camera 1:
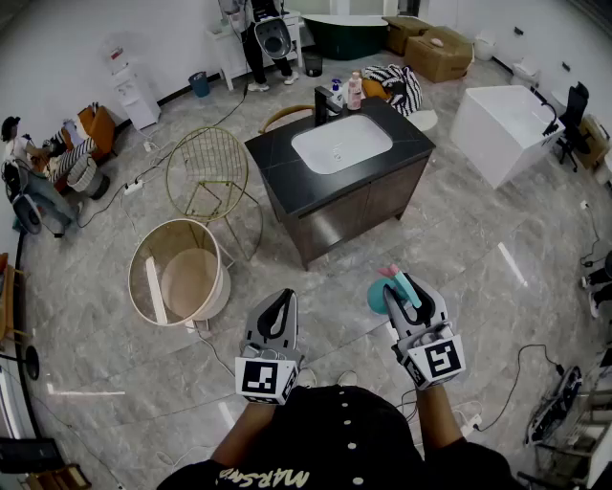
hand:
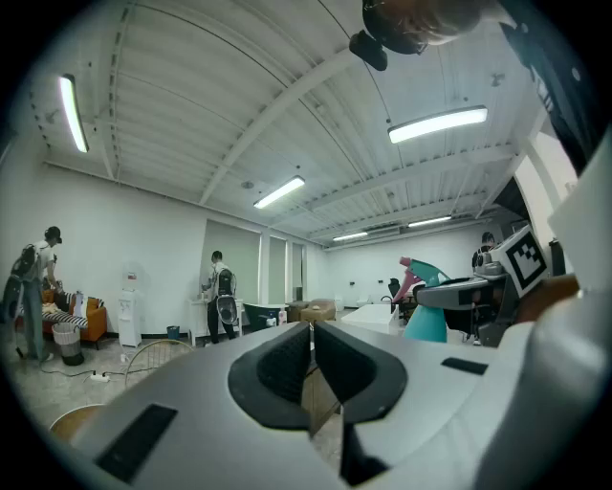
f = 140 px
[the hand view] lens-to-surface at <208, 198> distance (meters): 2.63
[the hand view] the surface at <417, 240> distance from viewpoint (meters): 4.08
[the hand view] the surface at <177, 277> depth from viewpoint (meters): 2.13
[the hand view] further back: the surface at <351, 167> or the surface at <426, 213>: surface at <426, 213>
